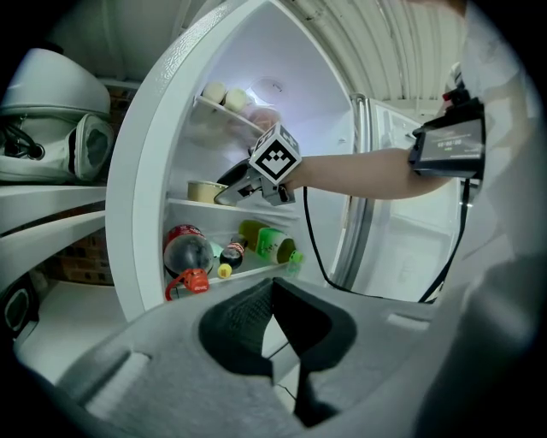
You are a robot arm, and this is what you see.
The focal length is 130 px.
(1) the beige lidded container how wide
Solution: 1.7 inches
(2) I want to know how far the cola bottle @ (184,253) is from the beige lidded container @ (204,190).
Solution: 5.3 inches
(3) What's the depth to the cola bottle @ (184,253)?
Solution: 8.2 inches
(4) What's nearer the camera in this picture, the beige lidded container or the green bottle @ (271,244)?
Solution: the beige lidded container
